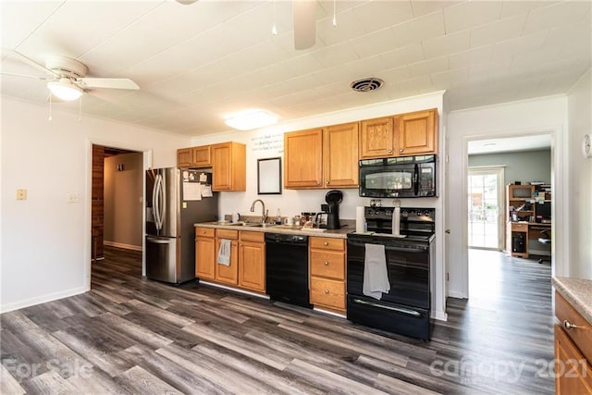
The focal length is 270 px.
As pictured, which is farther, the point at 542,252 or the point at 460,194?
the point at 542,252

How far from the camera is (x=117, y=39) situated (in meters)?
1.92

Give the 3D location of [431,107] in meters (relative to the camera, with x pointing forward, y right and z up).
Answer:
(2.88, 1.44, 0.96)

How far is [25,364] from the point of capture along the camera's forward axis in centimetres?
204

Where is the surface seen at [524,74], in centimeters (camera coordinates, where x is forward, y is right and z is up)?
(242, 204, 110)

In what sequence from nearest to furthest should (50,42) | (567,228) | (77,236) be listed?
(50,42) → (567,228) → (77,236)

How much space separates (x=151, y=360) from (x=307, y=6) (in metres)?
2.57

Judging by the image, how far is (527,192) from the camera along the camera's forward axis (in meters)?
6.30

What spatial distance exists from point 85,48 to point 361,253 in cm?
283

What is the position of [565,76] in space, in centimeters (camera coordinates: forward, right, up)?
(247, 246, 110)

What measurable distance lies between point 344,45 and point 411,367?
8.01ft

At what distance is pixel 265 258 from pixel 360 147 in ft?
5.70

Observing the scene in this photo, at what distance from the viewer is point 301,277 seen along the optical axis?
3055mm

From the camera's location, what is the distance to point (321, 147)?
3.31 meters

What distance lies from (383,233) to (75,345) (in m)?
2.96

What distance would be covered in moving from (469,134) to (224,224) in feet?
11.3

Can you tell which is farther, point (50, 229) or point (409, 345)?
point (50, 229)

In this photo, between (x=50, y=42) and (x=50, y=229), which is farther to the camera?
(x=50, y=229)

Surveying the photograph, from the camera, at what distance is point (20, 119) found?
3131mm

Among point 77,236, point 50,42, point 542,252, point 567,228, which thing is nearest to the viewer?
point 50,42

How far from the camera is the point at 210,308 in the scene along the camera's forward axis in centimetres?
310

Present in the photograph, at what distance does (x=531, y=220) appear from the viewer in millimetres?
6043

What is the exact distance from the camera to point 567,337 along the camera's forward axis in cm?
112
